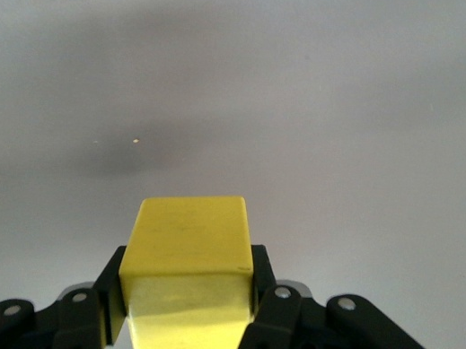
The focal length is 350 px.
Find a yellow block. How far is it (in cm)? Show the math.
Location: (187, 272)
Endpoints: (119, 272), (252, 272)
Size in the image = 252 - 119 = 133 px
Physical size ≈ 5.0 cm
Depth = focal length · physical size / size in the image = 350 · 5.0 / 133 = 13.2 cm
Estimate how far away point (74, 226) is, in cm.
44.1
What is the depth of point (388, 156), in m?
0.39
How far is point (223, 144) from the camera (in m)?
0.39
